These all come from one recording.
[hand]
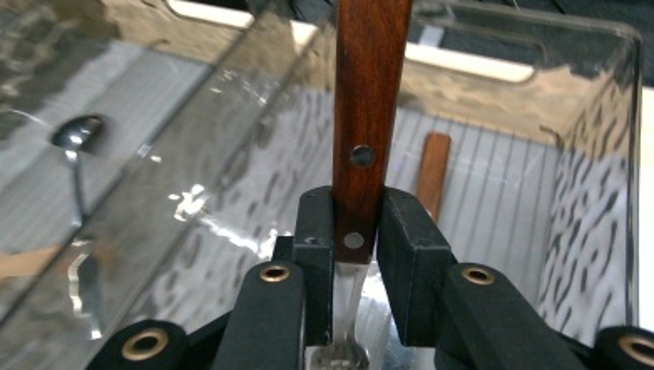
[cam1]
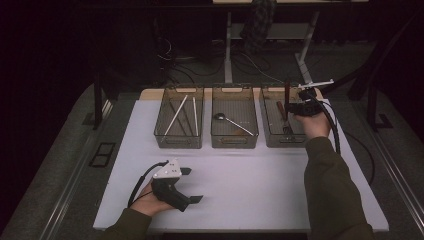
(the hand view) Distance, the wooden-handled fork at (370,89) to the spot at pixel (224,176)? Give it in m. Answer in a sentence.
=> The wooden-handled fork at (370,89) and the spot at pixel (224,176) sit about 0.094 m from each other.
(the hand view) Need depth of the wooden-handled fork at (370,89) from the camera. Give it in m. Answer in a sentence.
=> Seen from the camera, the wooden-handled fork at (370,89) lies at a depth of 0.077 m.
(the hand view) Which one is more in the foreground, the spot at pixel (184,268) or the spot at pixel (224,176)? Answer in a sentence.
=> For the spot at pixel (184,268) versus the spot at pixel (224,176), closer to the camera is the spot at pixel (224,176).
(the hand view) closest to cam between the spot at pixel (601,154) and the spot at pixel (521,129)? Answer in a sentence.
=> Checking the spot at pixel (601,154) against the spot at pixel (521,129), the one with less depth is the spot at pixel (601,154).
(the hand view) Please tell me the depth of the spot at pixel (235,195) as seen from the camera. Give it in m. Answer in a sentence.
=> The camera sees the spot at pixel (235,195) at a depth of 0.166 m.
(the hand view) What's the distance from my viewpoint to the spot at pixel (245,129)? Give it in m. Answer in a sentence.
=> The z-distance from the camera to the spot at pixel (245,129) is 0.231 m.
